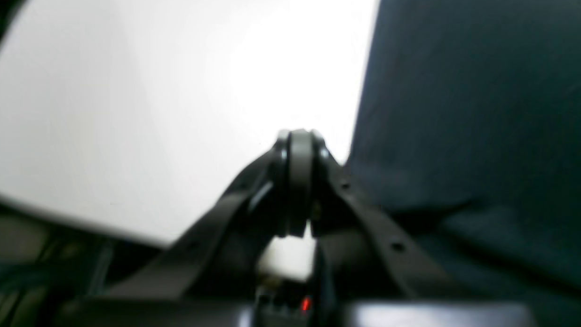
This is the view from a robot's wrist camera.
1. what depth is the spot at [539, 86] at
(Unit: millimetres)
176 mm
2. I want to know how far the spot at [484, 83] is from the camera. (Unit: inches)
7.0 in
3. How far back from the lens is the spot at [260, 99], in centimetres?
16.9 cm
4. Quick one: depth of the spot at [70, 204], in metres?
0.148 m
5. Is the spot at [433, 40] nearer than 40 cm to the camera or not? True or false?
true
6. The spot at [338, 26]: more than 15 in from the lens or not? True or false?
false
